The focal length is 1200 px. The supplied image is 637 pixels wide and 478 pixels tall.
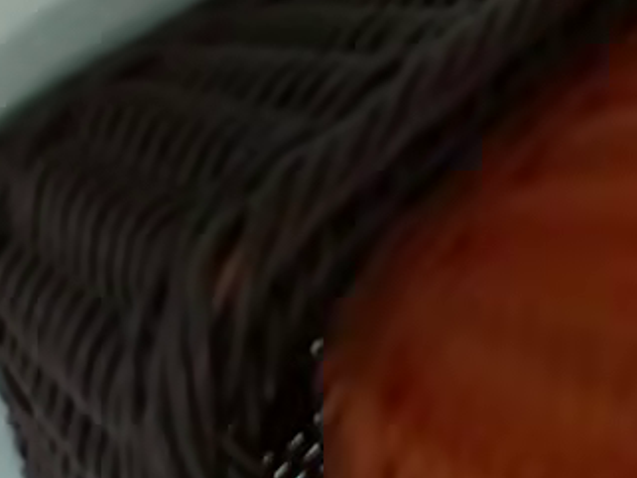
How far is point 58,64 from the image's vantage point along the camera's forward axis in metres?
0.25

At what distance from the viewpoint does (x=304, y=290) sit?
0.18 meters

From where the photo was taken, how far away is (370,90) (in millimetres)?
199

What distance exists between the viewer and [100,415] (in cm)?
20.1

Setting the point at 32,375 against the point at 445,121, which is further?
the point at 32,375

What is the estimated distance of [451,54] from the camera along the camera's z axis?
19.7 centimetres

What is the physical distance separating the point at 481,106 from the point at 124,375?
0.242 ft

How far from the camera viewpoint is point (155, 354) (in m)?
0.18

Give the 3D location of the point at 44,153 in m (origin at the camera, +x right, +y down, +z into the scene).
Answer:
(-0.051, -0.016, 0.229)

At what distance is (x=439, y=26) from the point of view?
0.21 metres

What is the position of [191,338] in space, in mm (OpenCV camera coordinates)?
(-18, 14, 174)

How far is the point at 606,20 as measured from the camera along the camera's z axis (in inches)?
8.72

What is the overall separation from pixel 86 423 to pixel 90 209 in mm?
40

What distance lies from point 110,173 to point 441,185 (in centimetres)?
5.8

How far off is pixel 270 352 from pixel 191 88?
73 mm

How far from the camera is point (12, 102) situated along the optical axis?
24.7cm

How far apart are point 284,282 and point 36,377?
0.07 metres

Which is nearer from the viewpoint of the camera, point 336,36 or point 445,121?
point 445,121

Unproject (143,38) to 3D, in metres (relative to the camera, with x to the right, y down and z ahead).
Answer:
(-0.038, -0.043, 0.264)

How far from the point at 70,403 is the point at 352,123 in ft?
0.25
